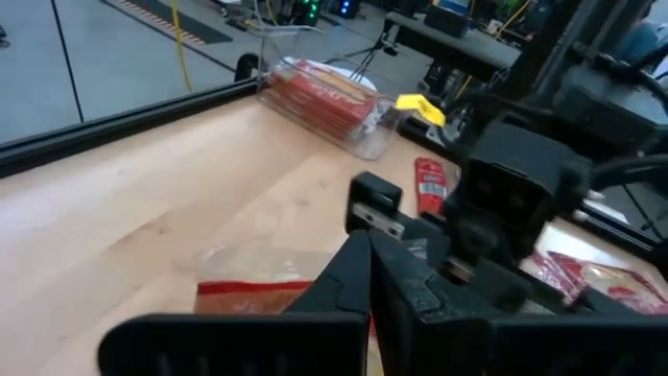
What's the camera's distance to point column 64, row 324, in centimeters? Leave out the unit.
21.0

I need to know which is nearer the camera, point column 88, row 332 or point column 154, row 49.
point column 88, row 332

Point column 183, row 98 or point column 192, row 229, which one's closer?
point column 192, row 229

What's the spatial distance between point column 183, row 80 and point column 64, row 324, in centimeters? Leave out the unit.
253.8

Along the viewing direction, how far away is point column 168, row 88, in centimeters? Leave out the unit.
226.2

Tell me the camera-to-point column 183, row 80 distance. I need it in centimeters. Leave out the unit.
240.6

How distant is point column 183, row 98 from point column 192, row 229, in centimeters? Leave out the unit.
21.8

